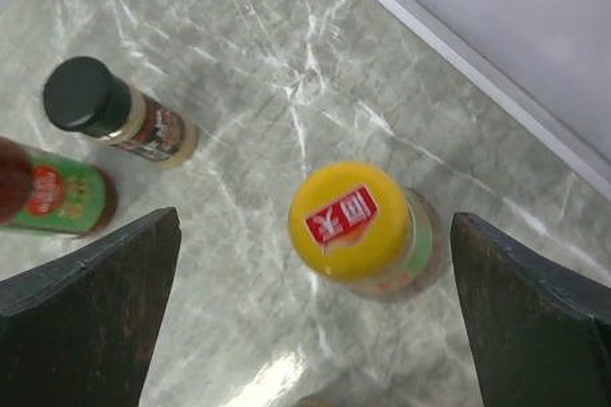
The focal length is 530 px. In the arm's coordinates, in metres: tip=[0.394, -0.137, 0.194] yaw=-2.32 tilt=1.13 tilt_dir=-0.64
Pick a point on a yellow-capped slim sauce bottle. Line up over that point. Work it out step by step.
Yellow-capped slim sauce bottle: at (363, 231)
Going straight down, the gripper lands at: (311, 223)
Offset right in the picture ≈ 0.016 m
Offset up in the picture ≈ -0.003 m
Picture right, in the arm's axes = (cos(yaw), sin(yaw)) = (cos(-2.32), sin(-2.32)) = (-0.681, -0.732)
Picture up, in the arm's axes = (-sin(yaw), cos(yaw)) = (0.732, -0.681)
Move = offset right · picture right + offset up · picture up = 0.016 · (-0.681, -0.732) + (-0.003) · (0.732, -0.681) = (-0.013, -0.010) m
New position = tip + move = (0.394, -0.137) + (-0.013, -0.010) = (0.381, -0.147) m
Distance to move = √((-0.013)² + (-0.010)²) = 0.016 m
Lined up already (within 0.02 m)? 0.016 < 0.02, so yes
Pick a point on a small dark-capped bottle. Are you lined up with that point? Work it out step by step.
Small dark-capped bottle: at (87, 100)
Going straight down, the gripper lands at: (311, 223)
Offset right in the picture ≈ -0.140 m
Offset up in the picture ≈ 0.075 m
Picture right, in the arm's axes = (cos(yaw), sin(yaw)) = (cos(-2.32), sin(-2.32)) = (-0.681, -0.732)
Picture up, in the arm's axes = (-sin(yaw), cos(yaw)) = (0.732, -0.681)
Move = offset right · picture right + offset up · picture up = -0.140 · (-0.681, -0.732) + 0.075 · (0.732, -0.681) = (0.150, 0.051) m
New position = tip + move = (0.394, -0.137) + (0.150, 0.051) = (0.544, -0.086) m
Distance to move = √(0.150² + 0.051²) = 0.158 m
Lined up (within 0.02 m)? 0.158 ≥ 0.02, so no
